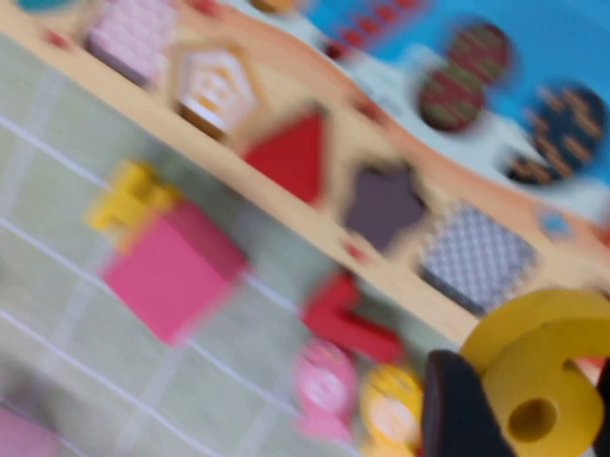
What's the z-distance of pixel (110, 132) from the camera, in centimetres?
Around 24.4 cm.
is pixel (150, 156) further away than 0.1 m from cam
yes
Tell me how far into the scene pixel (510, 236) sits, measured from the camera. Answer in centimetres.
It's 22.4 cm away.
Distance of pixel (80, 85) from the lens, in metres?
It's about 0.234 m away.
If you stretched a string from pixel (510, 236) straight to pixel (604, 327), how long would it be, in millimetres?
Somewhere around 122 mm.
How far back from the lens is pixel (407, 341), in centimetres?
The camera is 24.5 cm from pixel (407, 341).
